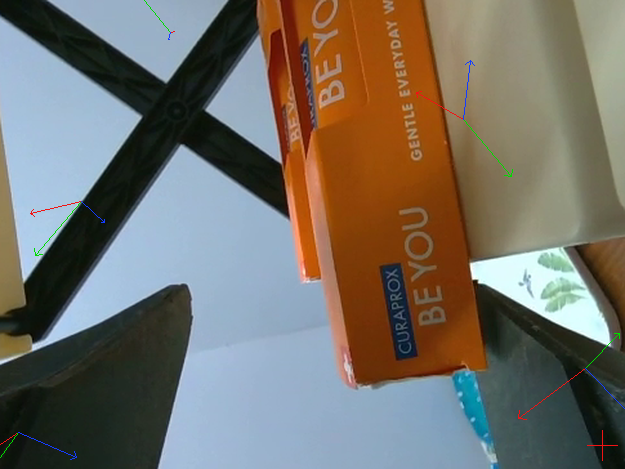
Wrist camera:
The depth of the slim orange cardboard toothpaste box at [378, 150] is 0.122 metres.
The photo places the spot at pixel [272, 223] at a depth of 0.676 metres.
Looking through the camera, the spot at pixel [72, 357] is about 0.092 metres away.
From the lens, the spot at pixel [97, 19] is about 0.419 metres away.
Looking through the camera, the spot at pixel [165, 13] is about 0.422 metres away.
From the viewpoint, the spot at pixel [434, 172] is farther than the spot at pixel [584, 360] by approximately 0.034 metres.
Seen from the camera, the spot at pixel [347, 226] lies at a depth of 0.121 metres.
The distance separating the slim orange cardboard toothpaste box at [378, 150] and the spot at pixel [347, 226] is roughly 0.020 metres.
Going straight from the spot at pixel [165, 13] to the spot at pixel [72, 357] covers 0.397 metres.
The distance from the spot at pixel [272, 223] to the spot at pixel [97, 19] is 0.328 metres.
